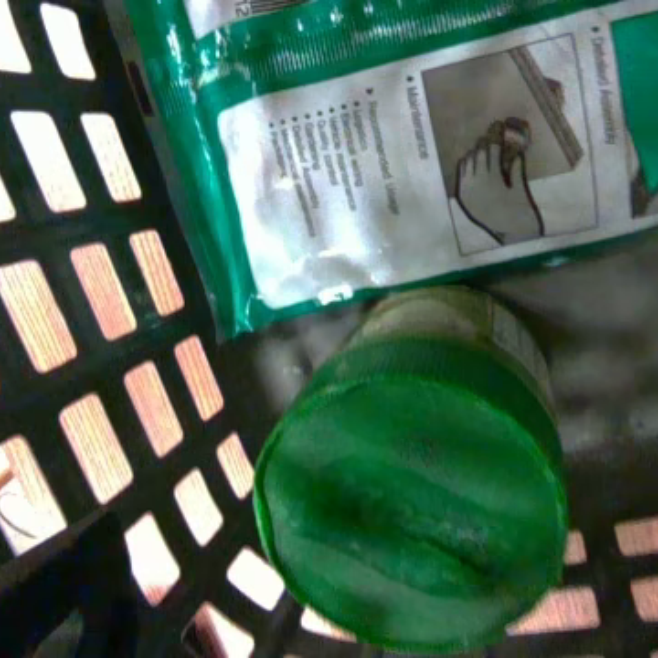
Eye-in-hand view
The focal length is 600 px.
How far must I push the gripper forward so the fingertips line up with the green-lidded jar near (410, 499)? about 23 millimetres
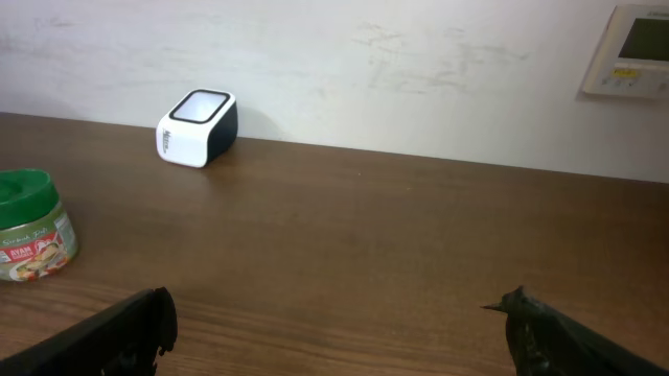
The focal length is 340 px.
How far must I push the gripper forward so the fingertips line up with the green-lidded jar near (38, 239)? about 176 millimetres
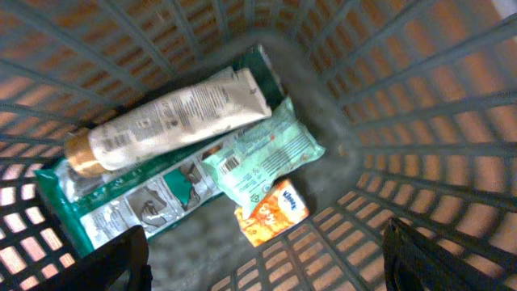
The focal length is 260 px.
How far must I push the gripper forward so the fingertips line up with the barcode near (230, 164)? about 178 millimetres
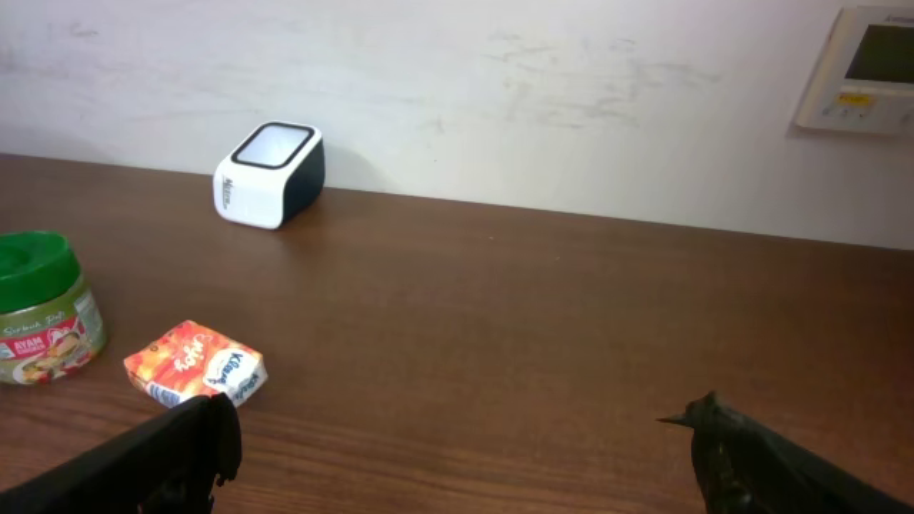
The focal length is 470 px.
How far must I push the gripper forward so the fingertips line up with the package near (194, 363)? about 169 millimetres
